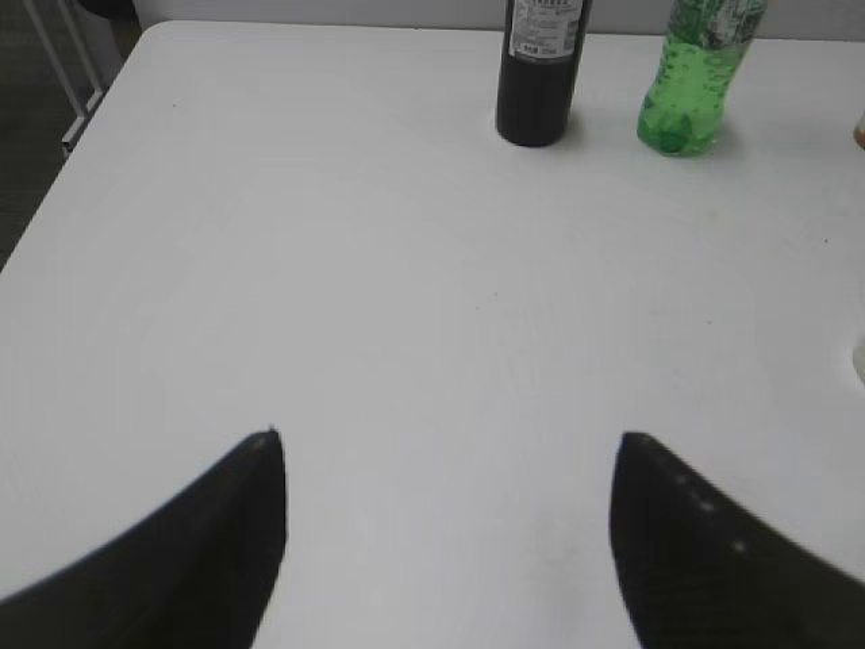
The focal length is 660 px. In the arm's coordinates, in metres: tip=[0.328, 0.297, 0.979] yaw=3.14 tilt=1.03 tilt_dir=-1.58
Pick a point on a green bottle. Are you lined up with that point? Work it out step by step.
Green bottle: at (710, 34)
Going straight down, the gripper lands: below the picture
Error right in the picture ≈ 0.182 m
Error up in the picture ≈ 0.378 m
Picture right, in the arm's axes = (cos(yaw), sin(yaw)) = (cos(3.14), sin(3.14)) = (-1.000, 0.002)
Picture up, in the arm's axes = (-sin(yaw), cos(yaw)) = (-0.002, -1.000)
Move = error right × picture right + error up × picture up = 0.182 × (-1.000, 0.002) + 0.378 × (-0.002, -1.000) = (-0.183, -0.378) m
New position = tip + move = (0.328, 0.297) + (-0.183, -0.378) = (0.145, -0.081) m
Length of the move = √((-0.183)² + (-0.378)²) = 0.420 m
Lined up (within 0.02 m)? 0.420 ≥ 0.02, so no
